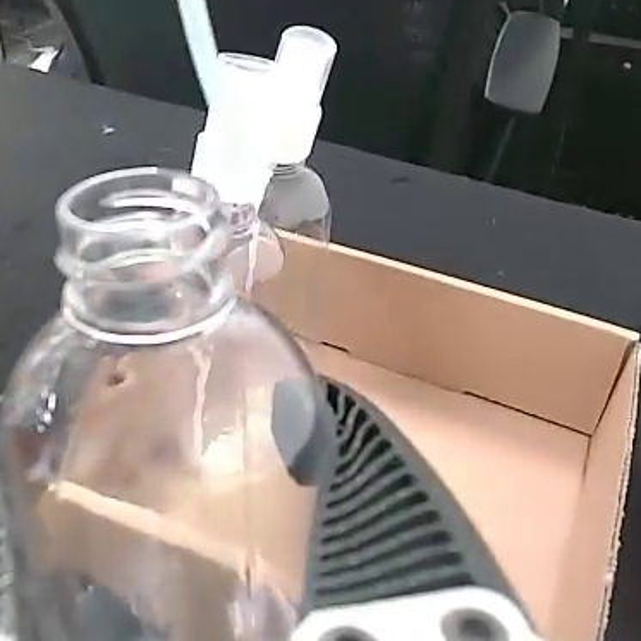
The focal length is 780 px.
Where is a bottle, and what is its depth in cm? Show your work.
Pixel: (169, 442)
Edge pixels: (0, 425), (330, 425)
Span in the image = 330 - 0 = 330 px
Physical span ~ 4.7 cm
Depth = focal length * physical span / span in the image = 780 * 4.7 / 330 = 11.1 cm
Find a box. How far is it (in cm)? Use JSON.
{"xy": [507, 389], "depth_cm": 34.7}
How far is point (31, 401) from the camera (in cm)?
10.8
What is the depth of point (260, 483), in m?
0.107
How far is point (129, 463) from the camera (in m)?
0.104
